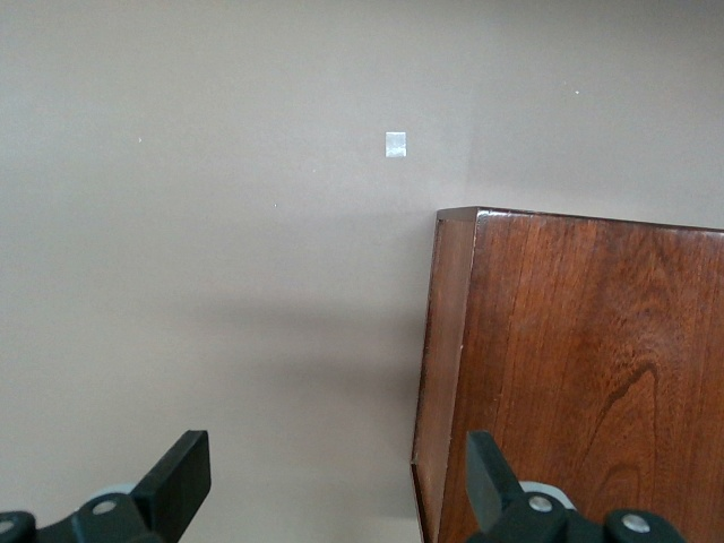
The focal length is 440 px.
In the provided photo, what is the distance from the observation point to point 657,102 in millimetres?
533

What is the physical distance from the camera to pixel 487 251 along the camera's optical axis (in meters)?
0.344

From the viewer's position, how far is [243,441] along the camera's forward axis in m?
0.587

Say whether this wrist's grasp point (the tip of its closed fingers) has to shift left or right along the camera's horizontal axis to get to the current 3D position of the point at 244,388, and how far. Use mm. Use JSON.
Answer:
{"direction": "left", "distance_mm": 149}

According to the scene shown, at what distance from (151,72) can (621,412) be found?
2.026 feet

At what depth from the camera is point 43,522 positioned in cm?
59.9

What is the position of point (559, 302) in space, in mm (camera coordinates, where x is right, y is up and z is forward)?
(156, -21, 350)

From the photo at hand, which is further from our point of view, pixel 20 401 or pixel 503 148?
pixel 20 401

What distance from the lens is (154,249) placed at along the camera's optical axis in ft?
1.819

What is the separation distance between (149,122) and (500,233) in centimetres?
44.5

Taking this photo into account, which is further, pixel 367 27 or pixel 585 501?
pixel 367 27

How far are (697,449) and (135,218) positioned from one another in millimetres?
639

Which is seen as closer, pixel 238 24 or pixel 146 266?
pixel 238 24

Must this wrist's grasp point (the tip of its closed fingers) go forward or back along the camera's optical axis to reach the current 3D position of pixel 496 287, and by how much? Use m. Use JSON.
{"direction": "forward", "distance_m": 0.184}

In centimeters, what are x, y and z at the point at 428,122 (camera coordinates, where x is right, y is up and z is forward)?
(7.7, 18.8, 53.5)

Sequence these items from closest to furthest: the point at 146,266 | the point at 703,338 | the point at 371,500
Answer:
the point at 703,338 → the point at 146,266 → the point at 371,500

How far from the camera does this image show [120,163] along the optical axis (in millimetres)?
541

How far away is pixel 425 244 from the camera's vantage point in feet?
1.817

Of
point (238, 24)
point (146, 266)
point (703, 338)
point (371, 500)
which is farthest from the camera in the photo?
point (371, 500)

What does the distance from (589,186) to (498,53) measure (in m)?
0.198

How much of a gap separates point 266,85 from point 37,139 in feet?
0.957

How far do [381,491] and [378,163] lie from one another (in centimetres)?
43.7

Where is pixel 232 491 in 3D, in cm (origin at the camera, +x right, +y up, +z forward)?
(-18.2, -29.5, 59.6)

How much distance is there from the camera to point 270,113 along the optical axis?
1.749 feet

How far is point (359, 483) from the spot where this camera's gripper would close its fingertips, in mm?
483

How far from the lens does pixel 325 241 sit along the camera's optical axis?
0.553 m

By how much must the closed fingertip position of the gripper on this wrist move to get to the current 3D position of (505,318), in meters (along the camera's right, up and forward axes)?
(0.122, 0.028, 0.187)
